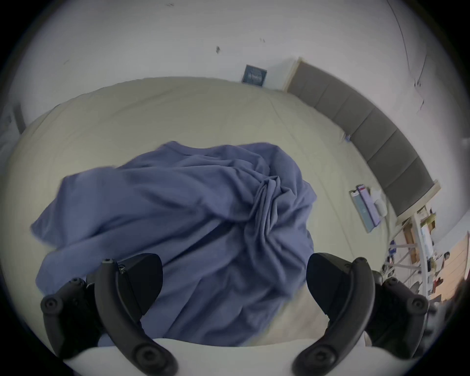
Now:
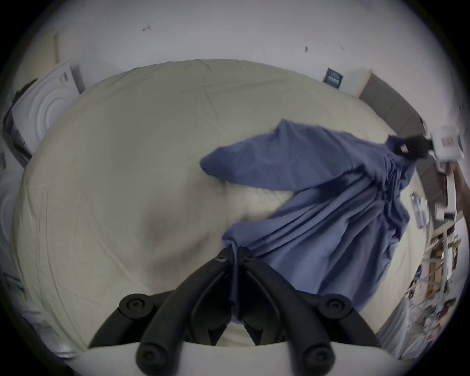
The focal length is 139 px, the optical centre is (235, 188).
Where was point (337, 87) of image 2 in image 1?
[260, 84]
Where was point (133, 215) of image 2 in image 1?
out of view
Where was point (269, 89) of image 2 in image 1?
[132, 111]
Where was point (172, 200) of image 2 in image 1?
out of view
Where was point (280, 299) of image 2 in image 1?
on the gripper
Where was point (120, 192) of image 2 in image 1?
out of view
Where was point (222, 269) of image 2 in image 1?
on the gripper
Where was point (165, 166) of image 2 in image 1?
out of view
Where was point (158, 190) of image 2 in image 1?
out of view
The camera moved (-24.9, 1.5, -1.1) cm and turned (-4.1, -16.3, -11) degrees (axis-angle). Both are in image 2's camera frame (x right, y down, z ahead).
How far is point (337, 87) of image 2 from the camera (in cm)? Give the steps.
In image 1: (260, 84)
Lens distortion: too large to triangulate
Depth by eye: about 71.6 cm
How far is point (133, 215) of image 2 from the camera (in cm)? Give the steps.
In image 1: out of view, so can't triangulate
Depth by eye: about 12.6 cm
